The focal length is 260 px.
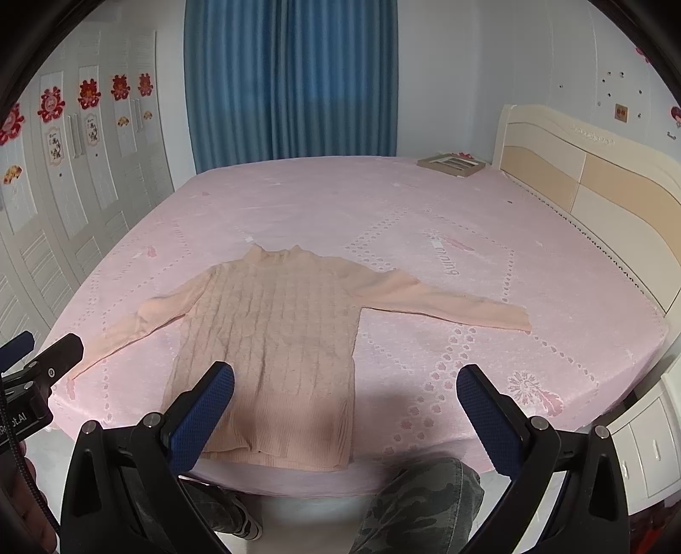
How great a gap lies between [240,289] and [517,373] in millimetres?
620

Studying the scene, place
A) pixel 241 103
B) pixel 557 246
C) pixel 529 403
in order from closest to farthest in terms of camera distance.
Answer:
pixel 529 403 < pixel 557 246 < pixel 241 103

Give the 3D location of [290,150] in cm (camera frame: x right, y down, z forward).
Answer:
(-49.4, -126.7, 212.8)

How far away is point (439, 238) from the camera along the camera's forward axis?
2.565 feet

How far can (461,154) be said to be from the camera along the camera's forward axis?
192.9cm

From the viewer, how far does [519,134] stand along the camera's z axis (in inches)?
50.77

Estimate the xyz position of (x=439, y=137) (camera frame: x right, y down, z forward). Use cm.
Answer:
(90.3, -146.3, 210.9)

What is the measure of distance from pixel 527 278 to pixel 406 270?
14.72 inches

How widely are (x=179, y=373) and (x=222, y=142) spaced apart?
7.970 ft

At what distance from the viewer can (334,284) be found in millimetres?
599

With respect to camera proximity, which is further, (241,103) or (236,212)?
(241,103)

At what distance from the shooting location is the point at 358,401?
0.386 meters

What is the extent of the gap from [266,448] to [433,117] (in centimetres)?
265.4

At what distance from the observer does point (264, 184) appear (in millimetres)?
1211

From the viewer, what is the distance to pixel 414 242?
0.762m

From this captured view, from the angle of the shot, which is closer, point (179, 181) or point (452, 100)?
point (452, 100)

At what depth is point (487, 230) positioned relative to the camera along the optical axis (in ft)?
2.779
